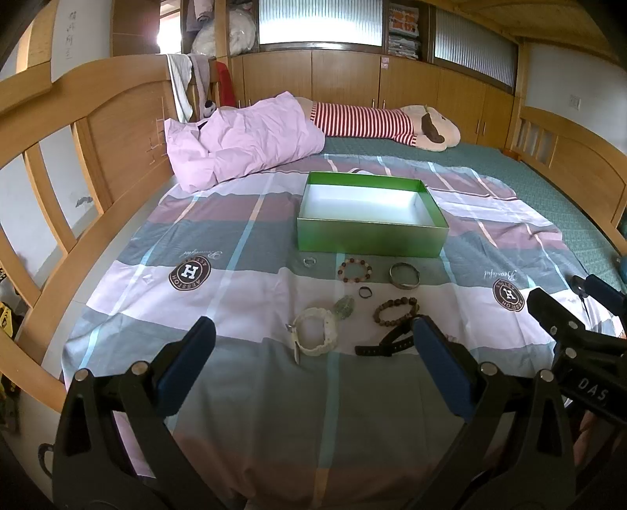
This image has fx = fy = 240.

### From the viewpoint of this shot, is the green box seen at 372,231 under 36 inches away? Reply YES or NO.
YES

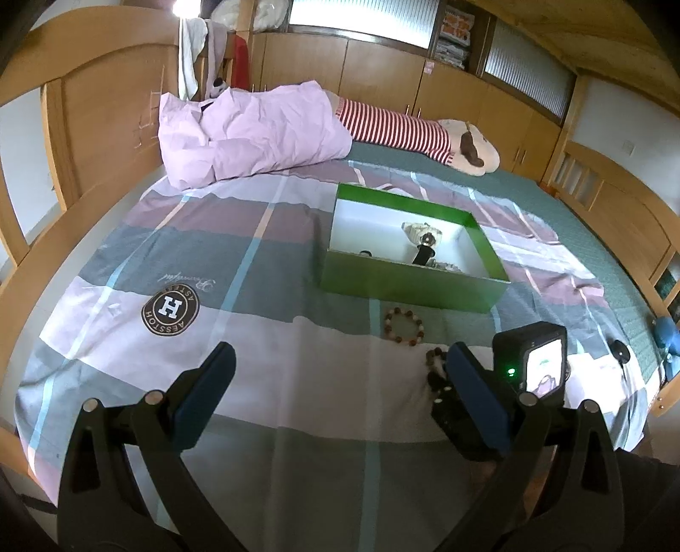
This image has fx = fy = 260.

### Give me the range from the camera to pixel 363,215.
19.3 inches

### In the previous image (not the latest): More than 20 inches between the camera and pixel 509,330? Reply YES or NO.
NO

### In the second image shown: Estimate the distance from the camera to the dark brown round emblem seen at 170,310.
10.9 inches

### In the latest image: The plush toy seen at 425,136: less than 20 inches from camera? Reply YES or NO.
NO

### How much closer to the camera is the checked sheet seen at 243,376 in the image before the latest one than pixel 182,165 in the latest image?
7.9 inches

